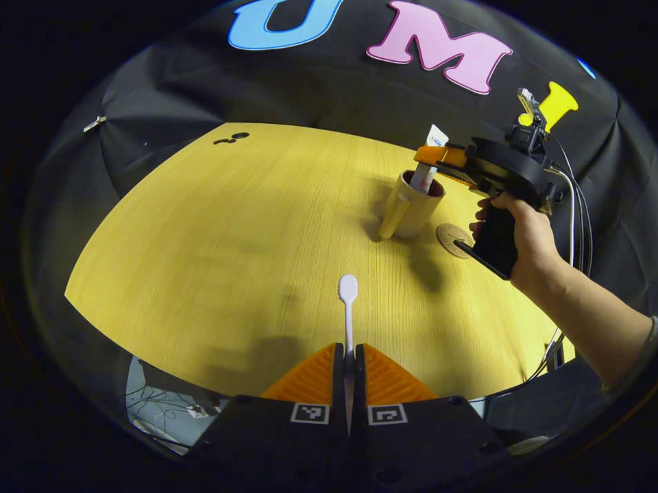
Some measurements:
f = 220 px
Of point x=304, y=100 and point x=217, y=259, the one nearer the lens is point x=217, y=259.
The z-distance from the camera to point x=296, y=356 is 21.5 cm.
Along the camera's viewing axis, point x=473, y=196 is 50.5 cm out.
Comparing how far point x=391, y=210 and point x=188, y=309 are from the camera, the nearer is point x=188, y=309.
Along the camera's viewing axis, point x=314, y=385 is 8.2 cm out.
